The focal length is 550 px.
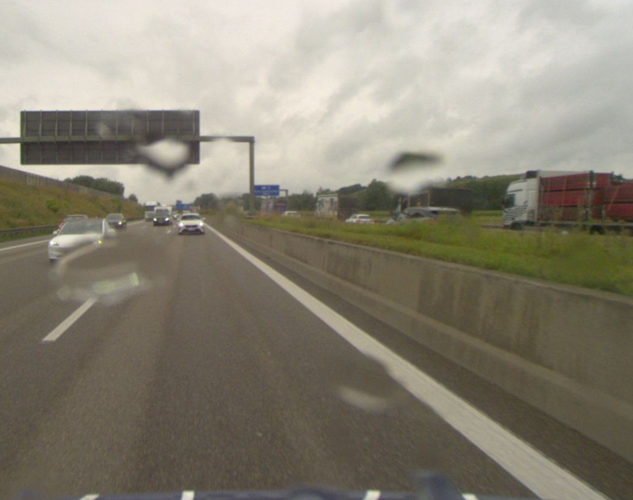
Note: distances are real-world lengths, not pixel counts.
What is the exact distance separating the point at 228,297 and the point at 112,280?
405 cm

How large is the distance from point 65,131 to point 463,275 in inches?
1592

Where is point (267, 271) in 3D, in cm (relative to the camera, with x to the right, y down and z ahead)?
(-147, 57, 1467)

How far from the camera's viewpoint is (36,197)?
64544mm

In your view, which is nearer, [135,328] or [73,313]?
[135,328]

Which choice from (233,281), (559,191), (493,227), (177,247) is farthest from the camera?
(559,191)

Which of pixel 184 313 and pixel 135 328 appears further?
pixel 184 313

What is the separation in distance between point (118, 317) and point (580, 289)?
19.9 feet

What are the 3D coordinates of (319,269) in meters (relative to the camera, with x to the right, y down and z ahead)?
(-0.10, 0.39, 11.42)

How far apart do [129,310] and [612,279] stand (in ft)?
21.7

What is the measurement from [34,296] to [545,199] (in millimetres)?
25193

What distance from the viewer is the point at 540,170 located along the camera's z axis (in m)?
29.5

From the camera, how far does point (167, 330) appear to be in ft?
24.7

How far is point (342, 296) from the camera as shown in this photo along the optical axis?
9589 mm

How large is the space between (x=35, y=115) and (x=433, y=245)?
38.4m

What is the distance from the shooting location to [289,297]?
10614 millimetres

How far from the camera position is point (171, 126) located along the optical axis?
41274 millimetres

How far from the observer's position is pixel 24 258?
62.8 ft

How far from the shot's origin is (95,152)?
40.0 metres

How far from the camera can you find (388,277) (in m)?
7.73

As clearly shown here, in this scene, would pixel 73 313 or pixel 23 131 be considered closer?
pixel 73 313

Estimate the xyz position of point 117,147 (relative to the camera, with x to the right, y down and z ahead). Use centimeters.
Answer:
(-1593, -803, 4037)

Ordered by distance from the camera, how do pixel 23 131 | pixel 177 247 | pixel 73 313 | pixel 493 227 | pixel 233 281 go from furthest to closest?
pixel 23 131 > pixel 177 247 > pixel 493 227 > pixel 233 281 > pixel 73 313
